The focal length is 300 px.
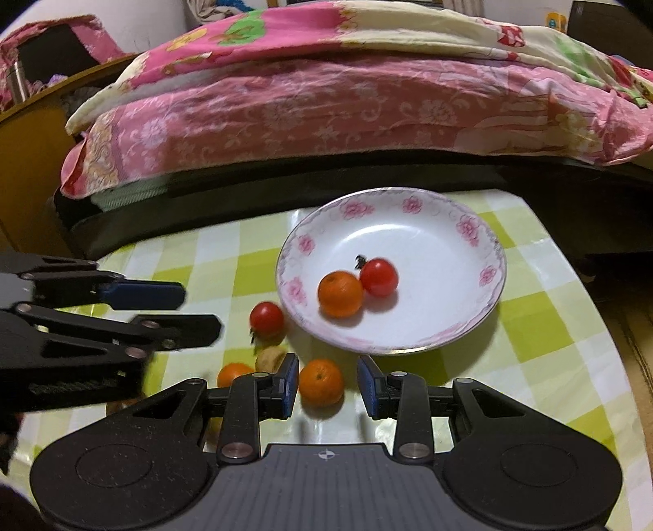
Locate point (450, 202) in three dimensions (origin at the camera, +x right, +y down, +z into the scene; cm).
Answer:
(11.6, -8.1, 26.3)

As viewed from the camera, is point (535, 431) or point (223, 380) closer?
point (535, 431)

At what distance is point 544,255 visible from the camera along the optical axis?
0.782 feet

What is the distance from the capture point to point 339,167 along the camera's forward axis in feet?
1.026

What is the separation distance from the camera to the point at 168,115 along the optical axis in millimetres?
286

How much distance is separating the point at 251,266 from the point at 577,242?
0.481 meters

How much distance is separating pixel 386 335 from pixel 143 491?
19.4 cm

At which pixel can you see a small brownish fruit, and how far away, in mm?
(270, 358), 203 mm

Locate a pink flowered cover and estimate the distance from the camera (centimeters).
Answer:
(327, 110), 27.8 centimeters

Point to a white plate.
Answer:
(469, 229)

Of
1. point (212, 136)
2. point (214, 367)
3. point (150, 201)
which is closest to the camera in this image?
point (214, 367)

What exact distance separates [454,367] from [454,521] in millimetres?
177

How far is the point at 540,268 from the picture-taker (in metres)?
0.231

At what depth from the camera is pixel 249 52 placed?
0.847 feet

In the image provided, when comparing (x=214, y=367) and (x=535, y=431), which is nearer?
(x=535, y=431)

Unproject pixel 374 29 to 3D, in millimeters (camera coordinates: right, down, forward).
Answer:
(57, -320, 270)

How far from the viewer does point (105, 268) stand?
1.104 feet

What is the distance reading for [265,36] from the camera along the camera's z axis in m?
0.297

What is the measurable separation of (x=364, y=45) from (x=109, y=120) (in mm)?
348

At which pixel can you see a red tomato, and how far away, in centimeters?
(380, 277), 22.5 centimeters

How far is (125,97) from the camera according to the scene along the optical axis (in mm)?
296
